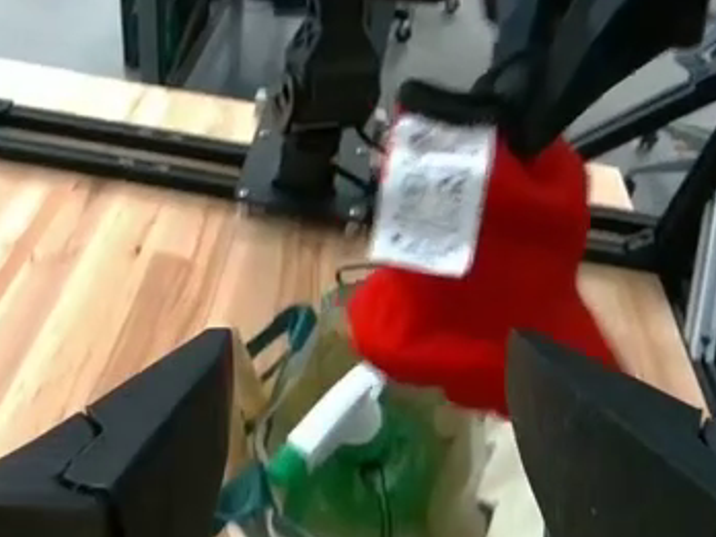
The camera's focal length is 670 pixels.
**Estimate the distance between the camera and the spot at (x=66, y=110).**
28.2 in, roughly.

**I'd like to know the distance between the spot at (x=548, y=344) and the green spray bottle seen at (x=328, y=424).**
Just about 8.8 in.

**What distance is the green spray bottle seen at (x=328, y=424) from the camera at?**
Estimated at 12.2 in.

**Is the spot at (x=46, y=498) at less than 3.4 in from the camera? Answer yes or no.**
Yes.

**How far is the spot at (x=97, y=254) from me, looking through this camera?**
Close to 22.8 in.

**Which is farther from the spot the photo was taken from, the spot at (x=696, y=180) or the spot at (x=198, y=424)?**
The spot at (x=696, y=180), it's more distant.

